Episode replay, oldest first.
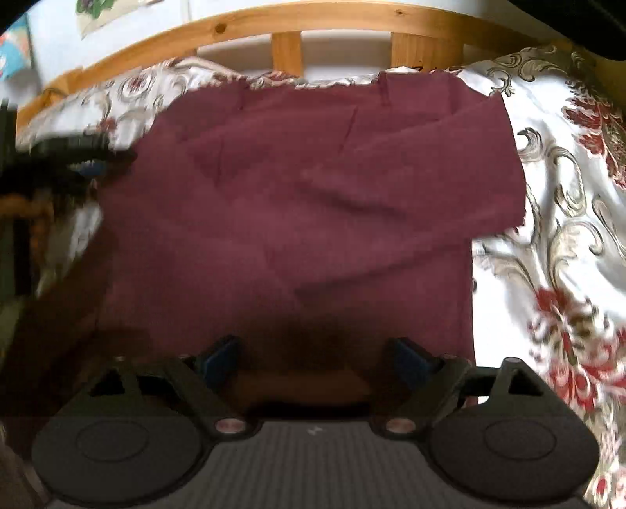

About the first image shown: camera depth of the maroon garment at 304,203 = 221 millimetres
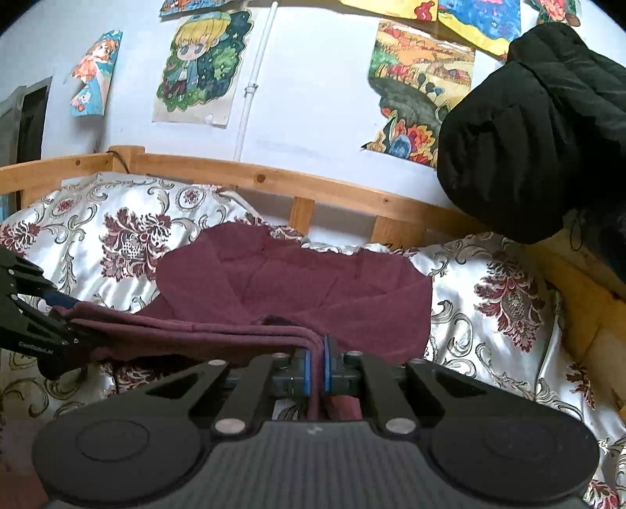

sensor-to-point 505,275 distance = 430 millimetres
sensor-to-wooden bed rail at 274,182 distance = 633 millimetres
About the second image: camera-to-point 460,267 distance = 486 millimetres
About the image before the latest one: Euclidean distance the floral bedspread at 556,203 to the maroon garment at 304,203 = 215 millimetres
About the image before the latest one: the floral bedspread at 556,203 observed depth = 177 millimetres
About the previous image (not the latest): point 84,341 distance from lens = 157 millimetres
